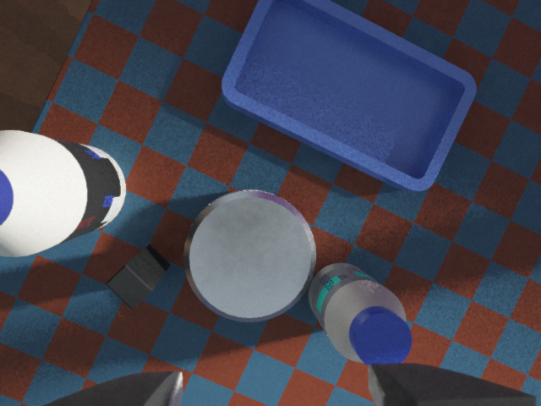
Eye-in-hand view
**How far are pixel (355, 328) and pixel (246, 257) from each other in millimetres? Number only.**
86

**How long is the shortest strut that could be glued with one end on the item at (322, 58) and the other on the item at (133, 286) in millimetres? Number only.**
110

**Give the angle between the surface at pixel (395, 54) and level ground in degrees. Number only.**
88

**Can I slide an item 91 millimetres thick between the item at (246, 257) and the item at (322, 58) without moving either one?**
no

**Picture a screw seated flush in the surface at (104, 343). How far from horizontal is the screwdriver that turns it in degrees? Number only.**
90

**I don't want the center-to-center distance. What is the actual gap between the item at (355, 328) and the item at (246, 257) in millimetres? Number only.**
8

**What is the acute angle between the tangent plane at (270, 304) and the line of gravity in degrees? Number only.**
90

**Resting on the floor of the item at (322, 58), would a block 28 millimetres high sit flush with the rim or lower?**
no

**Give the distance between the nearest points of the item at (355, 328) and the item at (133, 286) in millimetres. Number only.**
99

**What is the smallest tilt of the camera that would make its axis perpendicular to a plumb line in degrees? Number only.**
84

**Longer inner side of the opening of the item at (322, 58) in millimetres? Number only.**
139

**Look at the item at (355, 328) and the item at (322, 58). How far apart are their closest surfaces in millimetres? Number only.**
63

